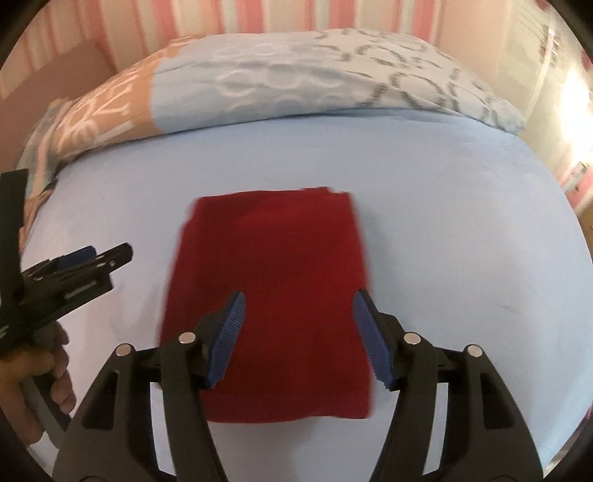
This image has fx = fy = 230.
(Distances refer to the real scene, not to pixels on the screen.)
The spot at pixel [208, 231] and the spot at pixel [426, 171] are 0.396 metres apart.
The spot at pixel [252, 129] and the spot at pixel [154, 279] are 0.372 metres apart.
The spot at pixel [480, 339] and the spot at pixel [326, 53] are 0.712 metres apart.
